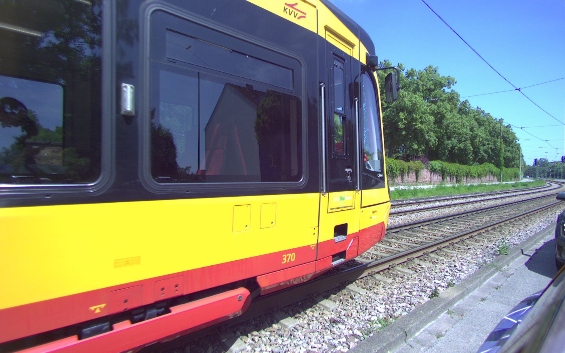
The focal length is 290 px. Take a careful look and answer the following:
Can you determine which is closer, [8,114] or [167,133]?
[8,114]

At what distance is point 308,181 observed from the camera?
9.61 feet

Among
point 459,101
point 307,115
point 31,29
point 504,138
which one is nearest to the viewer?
point 31,29

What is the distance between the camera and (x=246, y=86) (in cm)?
248

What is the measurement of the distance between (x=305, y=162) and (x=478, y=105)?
239 ft

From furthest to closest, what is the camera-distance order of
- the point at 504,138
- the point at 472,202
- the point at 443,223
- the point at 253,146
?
the point at 504,138, the point at 472,202, the point at 443,223, the point at 253,146

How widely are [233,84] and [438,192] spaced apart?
20.8m

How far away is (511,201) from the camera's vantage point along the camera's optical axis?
57.1 feet

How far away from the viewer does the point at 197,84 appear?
2.16 meters

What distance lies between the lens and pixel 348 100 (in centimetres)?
357

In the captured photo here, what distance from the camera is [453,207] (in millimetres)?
13757

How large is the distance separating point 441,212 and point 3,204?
13243 millimetres

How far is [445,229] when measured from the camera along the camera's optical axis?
8.35 m

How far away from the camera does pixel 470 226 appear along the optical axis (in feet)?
29.4

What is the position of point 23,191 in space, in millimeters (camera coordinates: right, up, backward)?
(-1329, -90, -1525)

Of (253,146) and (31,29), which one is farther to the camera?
(253,146)

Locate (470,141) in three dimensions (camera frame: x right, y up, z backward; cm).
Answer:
(3232, 515, -4920)

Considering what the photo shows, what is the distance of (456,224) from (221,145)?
9.46 meters

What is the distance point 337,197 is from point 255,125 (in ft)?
4.08

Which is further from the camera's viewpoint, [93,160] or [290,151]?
[290,151]

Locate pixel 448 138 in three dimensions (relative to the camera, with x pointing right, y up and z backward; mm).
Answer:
(30433, 6029, -52438)

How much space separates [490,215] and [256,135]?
11888mm

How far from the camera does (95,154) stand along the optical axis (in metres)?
1.75
